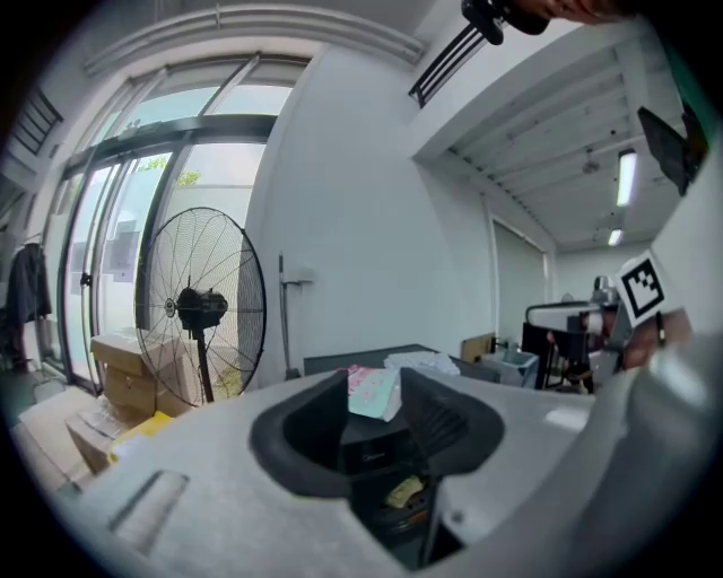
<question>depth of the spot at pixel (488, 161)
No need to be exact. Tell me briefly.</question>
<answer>143 centimetres from the camera.</answer>
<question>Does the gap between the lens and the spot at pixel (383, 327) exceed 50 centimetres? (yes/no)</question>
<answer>yes</answer>
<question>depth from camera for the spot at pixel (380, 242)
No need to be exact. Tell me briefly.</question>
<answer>I'd say 113 centimetres.</answer>
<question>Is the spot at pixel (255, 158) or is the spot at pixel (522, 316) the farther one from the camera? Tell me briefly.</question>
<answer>The more distant is the spot at pixel (522, 316).</answer>
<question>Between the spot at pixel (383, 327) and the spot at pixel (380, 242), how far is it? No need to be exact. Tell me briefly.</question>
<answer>About 58 centimetres apart.</answer>
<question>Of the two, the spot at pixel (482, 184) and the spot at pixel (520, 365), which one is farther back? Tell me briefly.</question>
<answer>The spot at pixel (482, 184), I'd say.</answer>
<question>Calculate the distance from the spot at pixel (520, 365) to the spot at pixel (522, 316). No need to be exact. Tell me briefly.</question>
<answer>approx 173 centimetres</answer>
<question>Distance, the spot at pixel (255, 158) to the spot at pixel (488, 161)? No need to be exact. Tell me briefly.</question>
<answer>Estimated: 236 centimetres.</answer>
